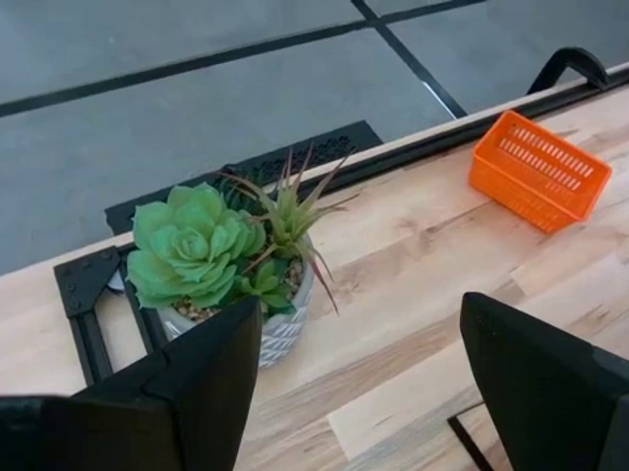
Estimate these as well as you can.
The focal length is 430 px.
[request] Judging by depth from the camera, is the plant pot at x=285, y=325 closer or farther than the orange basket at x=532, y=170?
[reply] closer
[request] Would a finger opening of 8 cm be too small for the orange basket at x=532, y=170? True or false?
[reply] true
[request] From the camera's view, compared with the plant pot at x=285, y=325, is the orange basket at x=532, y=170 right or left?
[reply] right
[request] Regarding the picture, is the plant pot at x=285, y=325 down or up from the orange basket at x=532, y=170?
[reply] down
